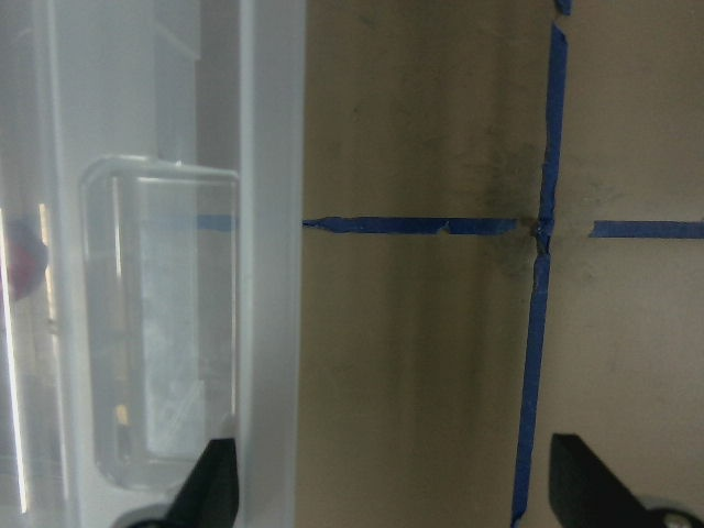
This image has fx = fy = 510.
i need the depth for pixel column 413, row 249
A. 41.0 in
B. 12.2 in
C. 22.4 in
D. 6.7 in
B.
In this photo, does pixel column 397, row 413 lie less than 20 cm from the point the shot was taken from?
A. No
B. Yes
A.
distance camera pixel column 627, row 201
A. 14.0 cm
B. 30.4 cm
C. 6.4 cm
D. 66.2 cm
B.
